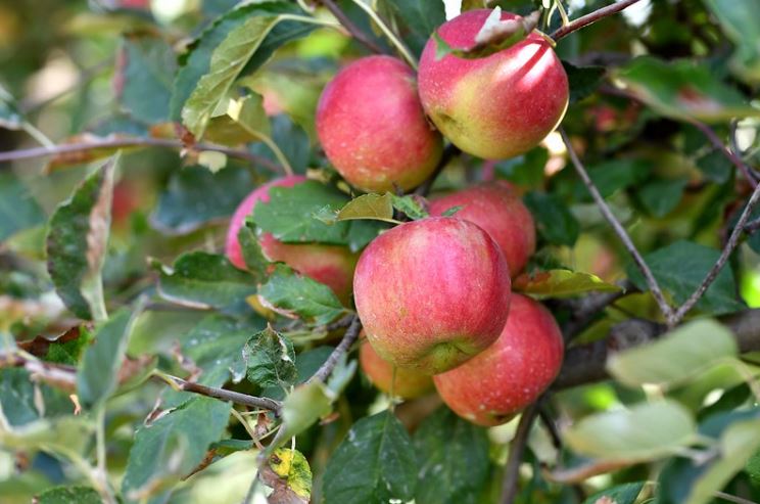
The distance from the camera to the apple cluster is 605 millimeters.
The real width of the twig at (618,230) is roughly 4 millimeters.
The apple cluster is approximately 190 millimeters in width.
